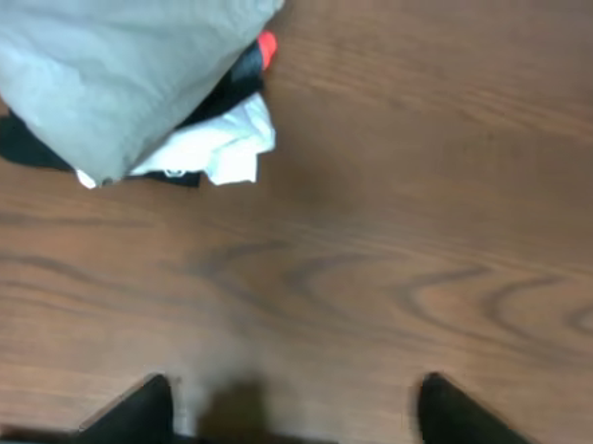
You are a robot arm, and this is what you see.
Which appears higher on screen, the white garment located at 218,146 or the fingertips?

the white garment located at 218,146

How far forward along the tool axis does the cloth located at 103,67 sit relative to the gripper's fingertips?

25.7 centimeters

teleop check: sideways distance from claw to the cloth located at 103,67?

left 13.6 centimeters

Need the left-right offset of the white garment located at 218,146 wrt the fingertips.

left 7.6 centimeters

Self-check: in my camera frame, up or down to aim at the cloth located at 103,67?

up

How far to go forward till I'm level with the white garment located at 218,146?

34.5 centimeters

